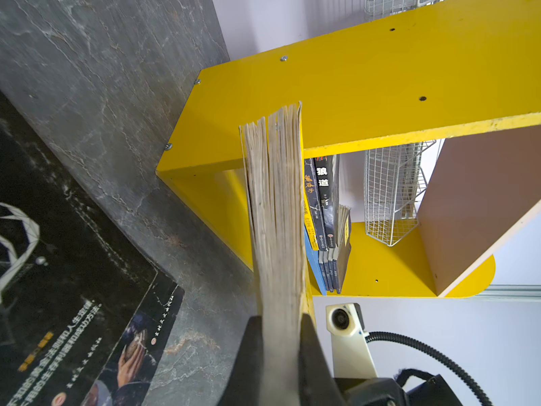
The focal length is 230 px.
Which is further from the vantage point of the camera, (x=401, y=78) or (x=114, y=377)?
(x=401, y=78)

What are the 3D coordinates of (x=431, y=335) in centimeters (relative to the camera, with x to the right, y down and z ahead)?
(55.1, 42.3, 77.4)

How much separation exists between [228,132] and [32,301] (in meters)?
0.192

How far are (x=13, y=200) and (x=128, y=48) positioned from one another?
19.0 centimetres

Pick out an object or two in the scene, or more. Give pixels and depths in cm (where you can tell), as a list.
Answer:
- black book (33, 281): 12.5 cm
- yellow-covered book (275, 210)
- floor (103, 105): 20.6 cm
- wire basket (392, 189)
- shelf (367, 105): 20.7 cm

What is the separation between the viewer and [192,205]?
305 mm

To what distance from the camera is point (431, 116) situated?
0.178 metres

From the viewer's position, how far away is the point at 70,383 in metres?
0.138

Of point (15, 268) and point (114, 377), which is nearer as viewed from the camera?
point (15, 268)

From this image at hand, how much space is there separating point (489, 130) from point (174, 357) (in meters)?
0.360

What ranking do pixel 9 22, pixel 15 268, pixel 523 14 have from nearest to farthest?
1. pixel 15 268
2. pixel 9 22
3. pixel 523 14

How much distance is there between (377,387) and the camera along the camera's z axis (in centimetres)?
18.2

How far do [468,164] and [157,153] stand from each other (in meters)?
0.472

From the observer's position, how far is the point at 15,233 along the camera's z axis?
118 mm

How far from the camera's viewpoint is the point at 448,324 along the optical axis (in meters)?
0.776

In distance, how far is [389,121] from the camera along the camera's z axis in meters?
0.189

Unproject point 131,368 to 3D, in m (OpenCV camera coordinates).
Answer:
(-0.114, 0.128, 0.192)

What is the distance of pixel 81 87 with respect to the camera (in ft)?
0.619
